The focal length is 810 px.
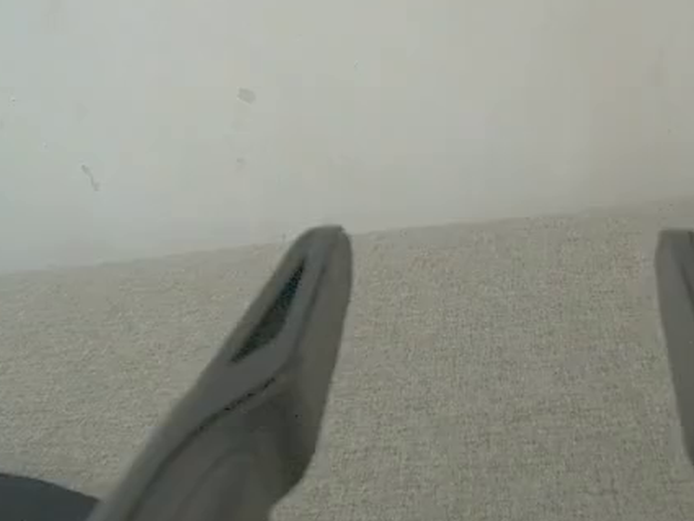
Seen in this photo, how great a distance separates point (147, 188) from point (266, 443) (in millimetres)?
526

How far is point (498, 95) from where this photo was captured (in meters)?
0.509

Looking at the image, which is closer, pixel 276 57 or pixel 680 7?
pixel 680 7

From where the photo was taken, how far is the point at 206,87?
541mm

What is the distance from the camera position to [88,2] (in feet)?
1.706

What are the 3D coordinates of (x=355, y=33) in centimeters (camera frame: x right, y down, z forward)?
(0.4, -14.2, 50.1)

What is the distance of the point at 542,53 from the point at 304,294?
42.7cm

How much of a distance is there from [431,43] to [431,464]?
0.977ft

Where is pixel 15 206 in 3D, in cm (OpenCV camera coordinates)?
(-23.0, -4.1, 62.1)

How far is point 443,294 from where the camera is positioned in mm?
371

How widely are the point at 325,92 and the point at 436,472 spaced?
312 millimetres

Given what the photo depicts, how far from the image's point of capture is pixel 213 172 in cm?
57.9

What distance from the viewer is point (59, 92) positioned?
56.1cm

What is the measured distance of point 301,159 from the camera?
56.1 centimetres

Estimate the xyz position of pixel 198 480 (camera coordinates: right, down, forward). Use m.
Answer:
(-0.013, 0.020, 0.082)

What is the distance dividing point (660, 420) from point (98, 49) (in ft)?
1.378

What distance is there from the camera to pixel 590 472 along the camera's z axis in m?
0.261

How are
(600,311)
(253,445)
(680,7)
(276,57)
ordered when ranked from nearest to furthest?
(253,445), (600,311), (680,7), (276,57)

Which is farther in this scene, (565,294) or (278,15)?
(278,15)

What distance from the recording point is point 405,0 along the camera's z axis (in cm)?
48.3

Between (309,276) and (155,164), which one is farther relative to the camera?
(155,164)

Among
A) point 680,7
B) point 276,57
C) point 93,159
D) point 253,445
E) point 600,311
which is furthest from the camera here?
point 93,159

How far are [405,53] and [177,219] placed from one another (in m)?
0.210
